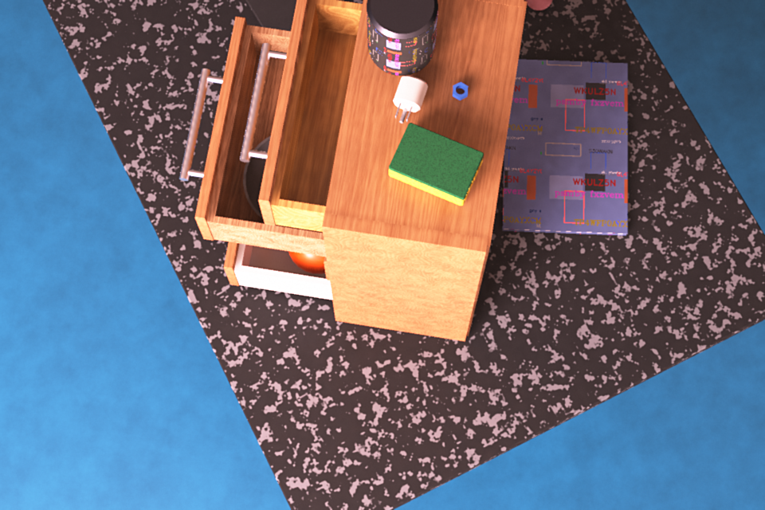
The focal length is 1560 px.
From this vantage point, how far off is the book near <566, 149>? 2.16 m.
Depth to the charger near <409, 96>, please. 1.67 m.
what is the distance from camera to the point at <139, 220> minus the distance to the point at <296, 127> 1.12 m.
